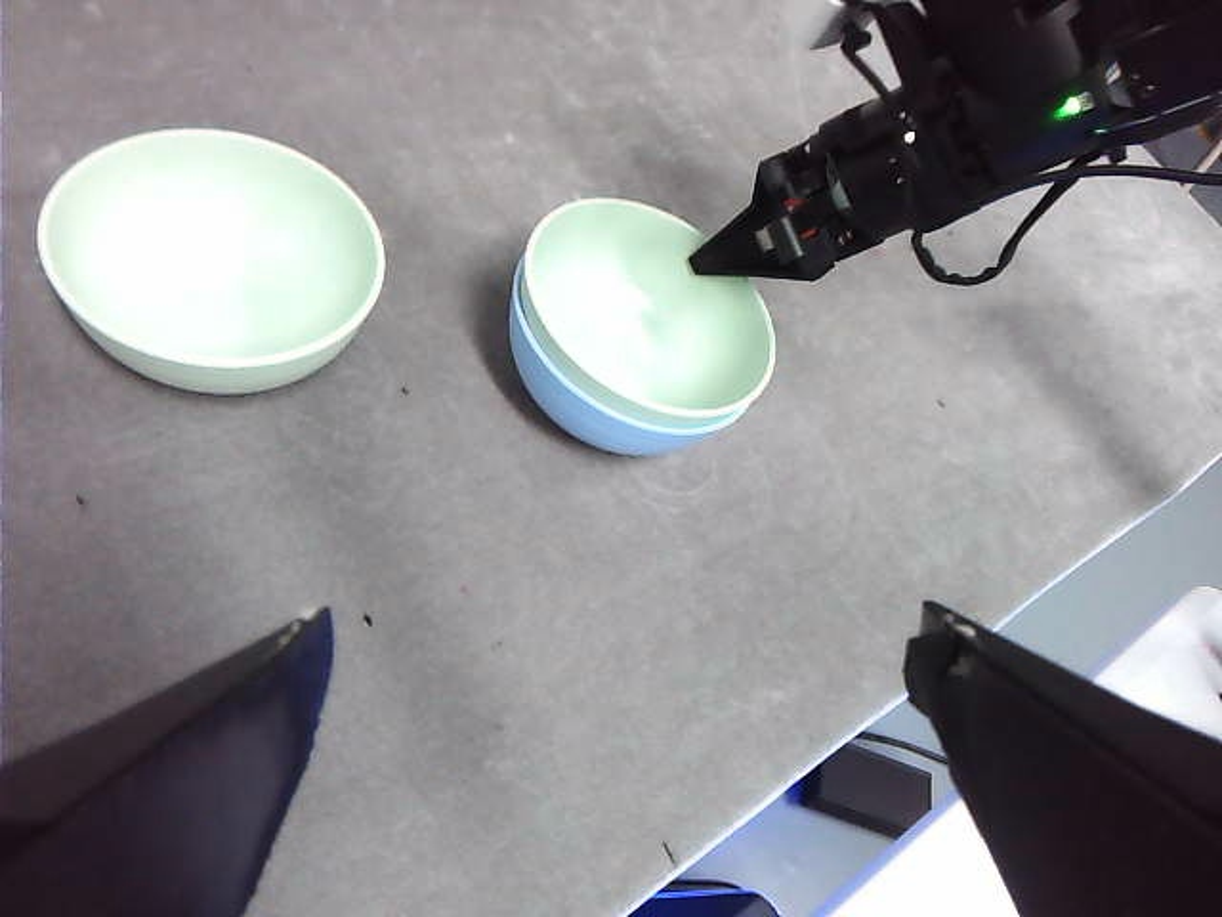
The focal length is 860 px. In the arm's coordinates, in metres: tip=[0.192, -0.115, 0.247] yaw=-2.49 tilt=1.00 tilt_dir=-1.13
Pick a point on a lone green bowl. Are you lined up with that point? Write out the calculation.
Lone green bowl: pixel (210, 260)
Spot straight below the gripper: (420, 893)
Gap right in the picture ≈ -0.140 m
Gap up in the picture ≈ 0.269 m
Picture right, in the arm's axes = (cos(yaw), sin(yaw)) = (cos(-2.49), sin(-2.49)) = (-0.795, -0.606)
Picture up, in the arm's axes = (-sin(yaw), cos(yaw)) = (0.606, -0.795)
Move = gap right * picture right + gap up * picture up = -0.140 * (-0.795, -0.606) + 0.269 * (0.606, -0.795) = (0.274, -0.129) m
Target = tip + move = (0.192, -0.115) + (0.274, -0.129) = (0.466, -0.244) m
Distance to move = sqrt(0.274^2 + (-0.129)^2) = 0.303 m
Lined up (within 0.02 m)? 0.303 >= 0.02, so no
